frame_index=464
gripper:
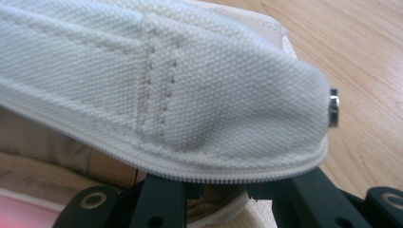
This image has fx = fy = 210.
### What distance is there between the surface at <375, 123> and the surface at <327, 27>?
8.6 cm

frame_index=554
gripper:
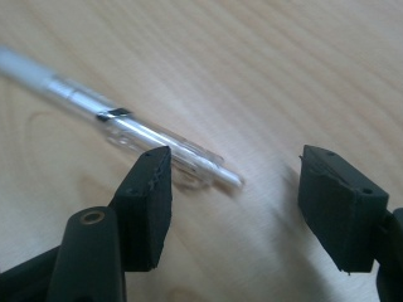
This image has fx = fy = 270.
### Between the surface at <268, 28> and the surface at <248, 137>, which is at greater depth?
The surface at <268, 28>

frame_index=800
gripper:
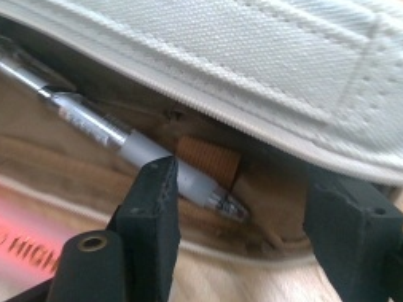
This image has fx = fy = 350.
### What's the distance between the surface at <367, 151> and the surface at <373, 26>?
2.7 cm

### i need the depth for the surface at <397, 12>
7.0 cm

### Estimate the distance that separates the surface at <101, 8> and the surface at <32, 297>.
6.6 cm

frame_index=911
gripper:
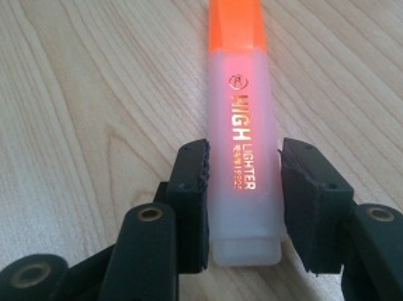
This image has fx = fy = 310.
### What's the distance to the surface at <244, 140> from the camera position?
8.9 cm

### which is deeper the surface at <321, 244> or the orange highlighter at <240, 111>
The orange highlighter at <240, 111>

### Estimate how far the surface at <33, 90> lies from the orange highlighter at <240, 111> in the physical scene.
9.8 cm

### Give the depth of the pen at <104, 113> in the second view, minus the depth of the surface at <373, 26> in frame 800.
5.6 cm

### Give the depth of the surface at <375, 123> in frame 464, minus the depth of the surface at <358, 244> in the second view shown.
5.9 cm

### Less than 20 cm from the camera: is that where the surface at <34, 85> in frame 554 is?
Yes

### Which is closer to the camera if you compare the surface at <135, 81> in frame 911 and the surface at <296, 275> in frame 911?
The surface at <296, 275> in frame 911

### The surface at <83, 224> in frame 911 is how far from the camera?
11.1 cm

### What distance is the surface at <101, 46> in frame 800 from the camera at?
9.1 cm

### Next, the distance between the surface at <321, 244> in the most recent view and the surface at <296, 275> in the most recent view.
3.4 cm

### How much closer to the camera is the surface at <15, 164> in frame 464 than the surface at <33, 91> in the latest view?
4.2 cm

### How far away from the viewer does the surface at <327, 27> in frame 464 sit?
16.7 cm

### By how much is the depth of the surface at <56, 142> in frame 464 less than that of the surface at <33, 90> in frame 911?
3.9 cm

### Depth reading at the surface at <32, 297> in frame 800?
6.1 cm

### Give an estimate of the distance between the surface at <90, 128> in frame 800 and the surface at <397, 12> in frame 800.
10.7 cm

